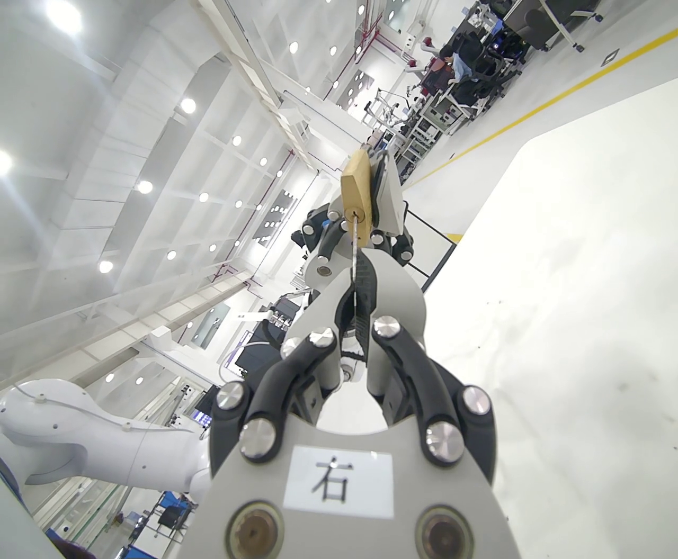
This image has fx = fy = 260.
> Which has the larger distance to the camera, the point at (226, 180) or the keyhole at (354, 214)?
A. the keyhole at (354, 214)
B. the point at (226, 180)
B
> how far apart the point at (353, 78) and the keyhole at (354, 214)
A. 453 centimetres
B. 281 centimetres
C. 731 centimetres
C
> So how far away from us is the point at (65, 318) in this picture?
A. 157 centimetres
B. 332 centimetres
B
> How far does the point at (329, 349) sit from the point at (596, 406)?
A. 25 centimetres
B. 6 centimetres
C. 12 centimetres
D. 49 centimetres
A
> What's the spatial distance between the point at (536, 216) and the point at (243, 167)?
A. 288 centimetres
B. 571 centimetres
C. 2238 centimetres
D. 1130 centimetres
B
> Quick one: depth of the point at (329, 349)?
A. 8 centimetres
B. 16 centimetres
A
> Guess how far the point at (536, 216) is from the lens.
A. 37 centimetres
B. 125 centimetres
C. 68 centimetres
A
